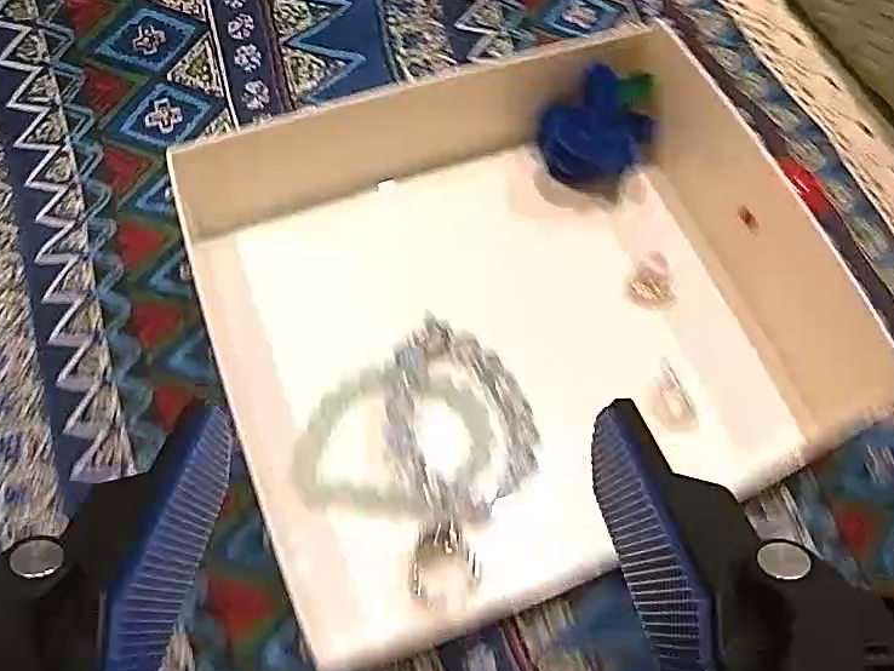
**Question:** Dragging the blue fabric flower at [592, 139] to the right in the image: toward the centre or away from the centre?
**Answer:** away from the centre

**Question:** Is the blue fabric flower at [592, 139] lost if only the left half of the frame is kept?
**Answer:** yes

